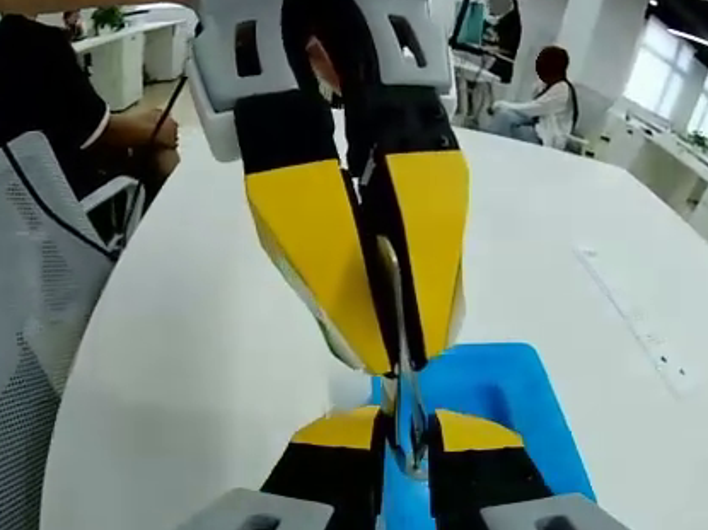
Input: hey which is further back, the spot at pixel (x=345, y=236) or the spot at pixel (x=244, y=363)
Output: the spot at pixel (x=244, y=363)
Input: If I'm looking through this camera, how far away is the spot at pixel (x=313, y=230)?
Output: approx. 7.6 centimetres
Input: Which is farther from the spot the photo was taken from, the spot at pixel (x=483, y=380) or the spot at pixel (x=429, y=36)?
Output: the spot at pixel (x=483, y=380)
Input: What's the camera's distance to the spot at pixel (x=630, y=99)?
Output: approx. 352.4 centimetres
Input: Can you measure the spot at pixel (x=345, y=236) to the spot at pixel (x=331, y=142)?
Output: approx. 2.2 centimetres
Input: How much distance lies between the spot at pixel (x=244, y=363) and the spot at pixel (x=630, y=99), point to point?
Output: approx. 557.4 centimetres
